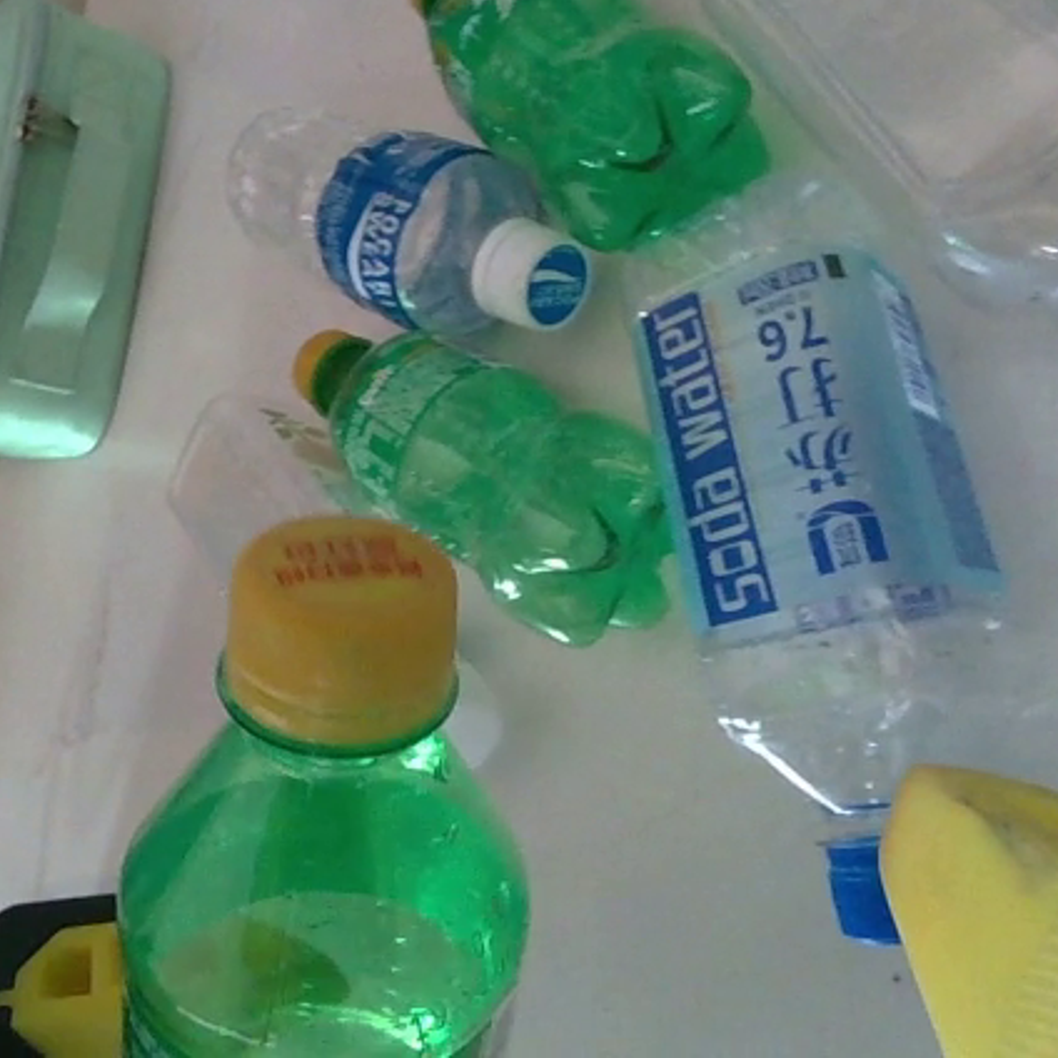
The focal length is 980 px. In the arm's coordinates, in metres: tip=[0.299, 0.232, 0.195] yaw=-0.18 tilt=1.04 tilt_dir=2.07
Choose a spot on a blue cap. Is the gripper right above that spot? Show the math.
Blue cap: at (854, 859)
Going straight down, the gripper lands at: (1000, 769)
Offset right in the image ~ -0.017 m
Offset up in the image ~ -0.017 m
Image right, in the arm's axes = (cos(yaw), sin(yaw)) = (cos(-0.18), sin(-0.18)) = (0.984, -0.179)
Image up, in the arm's axes = (-sin(yaw), cos(yaw)) = (0.179, 0.984)
Move = offset right * image right + offset up * image up = -0.017 * (0.984, -0.179) + (-0.017) * (0.179, 0.984) = (-0.020, -0.014) m
Target = tip + move = (0.299, 0.232) + (-0.020, -0.014) = (0.279, 0.218) m
Length of the move = sqrt((-0.020)**2 + (-0.014)**2) = 0.024 m
Lined up (within 0.02 m)? 0.024 >= 0.02, so no
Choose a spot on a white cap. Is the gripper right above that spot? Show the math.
White cap: at (532, 270)
Going straight down, the gripper lands at: (1000, 769)
Offset right in the image ~ -0.089 m
Offset up in the image ~ 0.134 m
Image right, in the arm's axes = (cos(yaw), sin(yaw)) = (cos(-0.18), sin(-0.18)) = (0.984, -0.179)
Image up, in the arm's axes = (-sin(yaw), cos(yaw)) = (0.179, 0.984)
Move = offset right * image right + offset up * image up = -0.089 * (0.984, -0.179) + 0.134 * (0.179, 0.984) = (-0.064, 0.148) m
Target = tip + move = (0.299, 0.232) + (-0.064, 0.148) = (0.235, 0.380) m
Length of the move = sqrt((-0.064)**2 + 0.148**2) = 0.161 m
Lined up (within 0.02 m)? 0.161 >= 0.02, so no
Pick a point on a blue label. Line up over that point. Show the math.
Blue label: at (373, 195)
Going straight down, the gripper lands at: (1000, 769)
Offset right in the image ~ -0.137 m
Offset up in the image ~ 0.170 m
Image right, in the arm's axes = (cos(yaw), sin(yaw)) = (cos(-0.18), sin(-0.18)) = (0.984, -0.179)
Image up, in the arm's axes = (-sin(yaw), cos(yaw)) = (0.179, 0.984)
Move = offset right * image right + offset up * image up = -0.137 * (0.984, -0.179) + 0.170 * (0.179, 0.984) = (-0.104, 0.192) m
Target = tip + move = (0.299, 0.232) + (-0.104, 0.192) = (0.195, 0.424) m
Length of the move = sqrt((-0.104)**2 + 0.192**2) = 0.218 m
Lined up already (within 0.02 m)? 0.218 >= 0.02, so no
